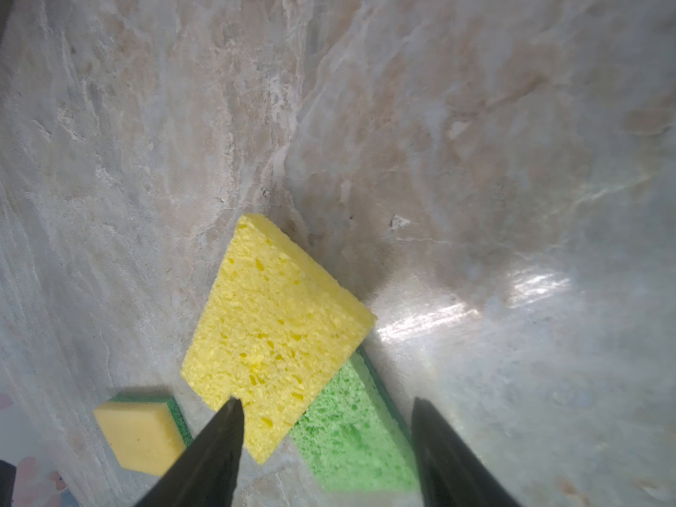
* **left or right the green sponge @ x=351, y=434:** right
* **L/R of the yellow sponge @ x=277, y=334 w.r.t. gripper:** left
* **the green sponge @ x=351, y=434 depth value (mm):** 158
* **the yellow sponge @ x=277, y=334 depth (mm):** 137
